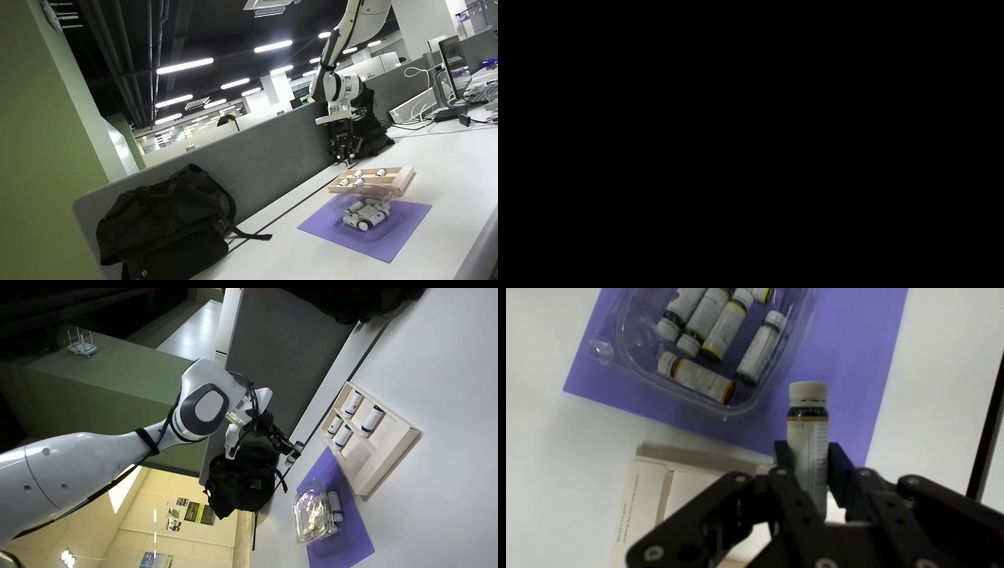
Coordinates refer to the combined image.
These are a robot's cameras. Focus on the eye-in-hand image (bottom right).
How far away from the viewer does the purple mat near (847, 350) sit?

About 12.7 in from the camera.

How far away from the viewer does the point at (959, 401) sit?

About 12.9 in from the camera.

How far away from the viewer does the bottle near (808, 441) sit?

About 6.1 in from the camera.

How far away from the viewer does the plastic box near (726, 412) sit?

About 12.1 in from the camera.

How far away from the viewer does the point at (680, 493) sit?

About 11.4 in from the camera.

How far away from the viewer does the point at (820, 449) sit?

About 6.2 in from the camera.

